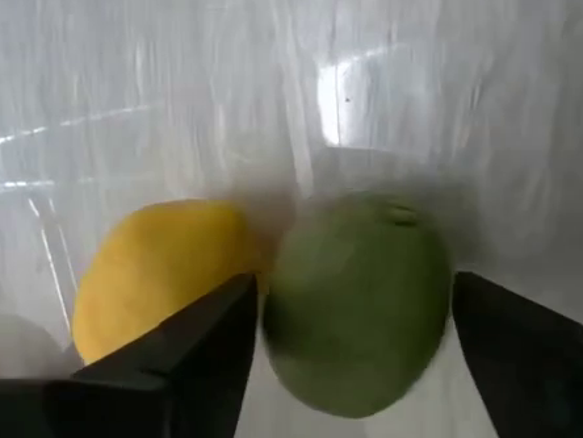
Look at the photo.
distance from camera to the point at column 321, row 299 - 3.6 in
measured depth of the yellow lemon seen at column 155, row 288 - 4.2 in
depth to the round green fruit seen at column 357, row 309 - 3.6 in
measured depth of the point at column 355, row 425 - 5.8 in
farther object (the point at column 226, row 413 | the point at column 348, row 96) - the point at column 348, row 96
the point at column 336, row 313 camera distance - 3.6 in
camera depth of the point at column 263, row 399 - 6.3 in
